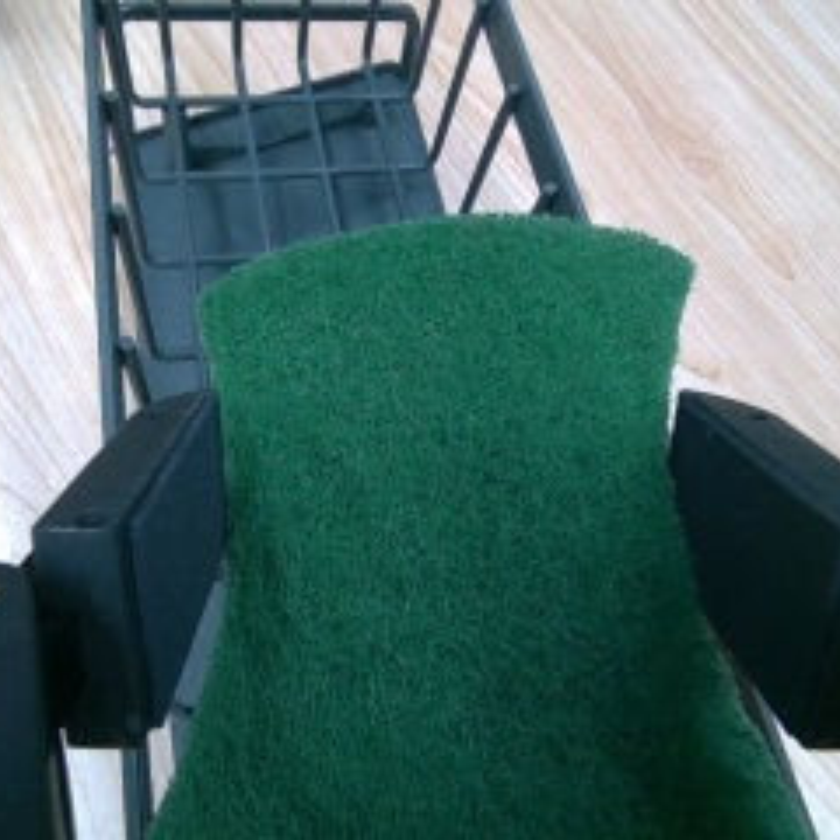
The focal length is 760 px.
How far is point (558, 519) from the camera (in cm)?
8.9
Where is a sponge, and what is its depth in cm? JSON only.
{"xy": [470, 687], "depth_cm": 8.3}
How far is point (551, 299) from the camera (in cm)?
9.8
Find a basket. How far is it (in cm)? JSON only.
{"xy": [355, 124], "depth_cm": 23.3}
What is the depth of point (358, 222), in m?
0.223
